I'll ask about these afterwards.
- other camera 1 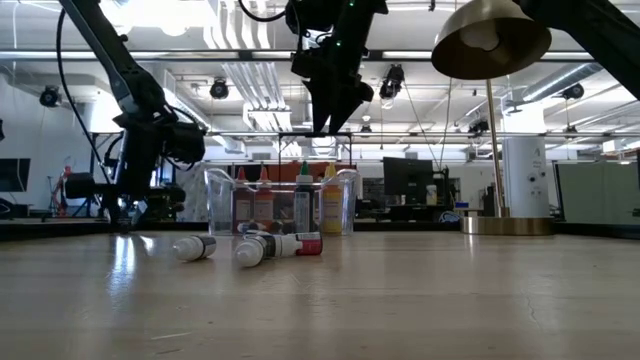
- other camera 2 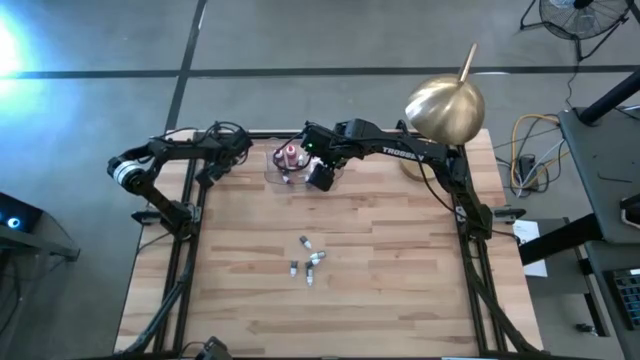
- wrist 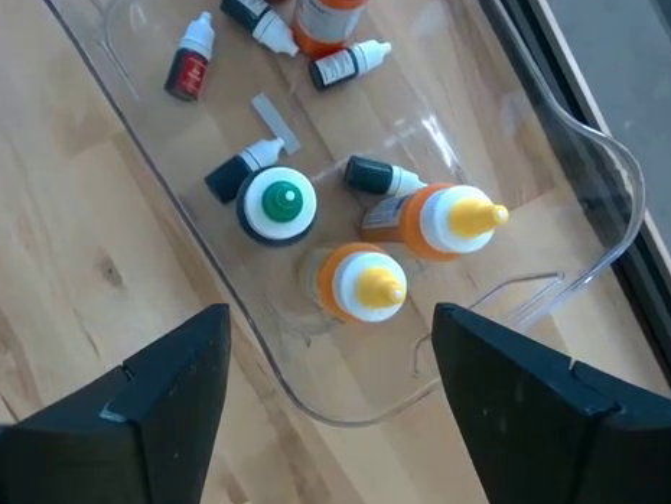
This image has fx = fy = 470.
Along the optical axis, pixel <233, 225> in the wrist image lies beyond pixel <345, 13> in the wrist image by 4.2 centimeters.
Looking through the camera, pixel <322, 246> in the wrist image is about 27.6 centimeters away.
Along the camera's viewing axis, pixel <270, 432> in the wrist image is 27.4 centimeters out.
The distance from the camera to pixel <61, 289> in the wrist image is 24.8 centimeters.
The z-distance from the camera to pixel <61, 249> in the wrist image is 24.8 centimeters.
